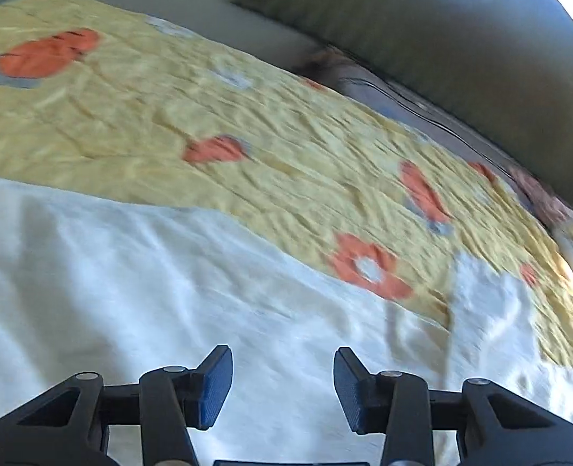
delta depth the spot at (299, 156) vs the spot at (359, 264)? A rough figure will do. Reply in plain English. Around 102 mm deeper.
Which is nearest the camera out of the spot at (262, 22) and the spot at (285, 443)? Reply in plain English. I'd say the spot at (285, 443).
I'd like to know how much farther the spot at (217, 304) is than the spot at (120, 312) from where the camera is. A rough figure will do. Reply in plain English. Looks like 42 mm.
